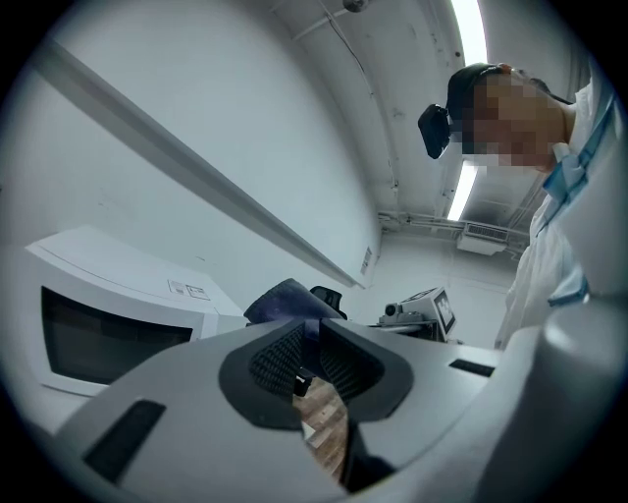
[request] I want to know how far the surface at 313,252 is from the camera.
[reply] 171 centimetres
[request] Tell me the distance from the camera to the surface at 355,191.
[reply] 208 centimetres
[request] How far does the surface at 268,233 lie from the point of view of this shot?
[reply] 119 centimetres
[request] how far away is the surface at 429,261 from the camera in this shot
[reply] 310 centimetres
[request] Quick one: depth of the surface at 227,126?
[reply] 63 centimetres
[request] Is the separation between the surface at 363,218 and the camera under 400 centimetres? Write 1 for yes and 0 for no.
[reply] 1
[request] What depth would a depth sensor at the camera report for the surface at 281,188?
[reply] 104 centimetres
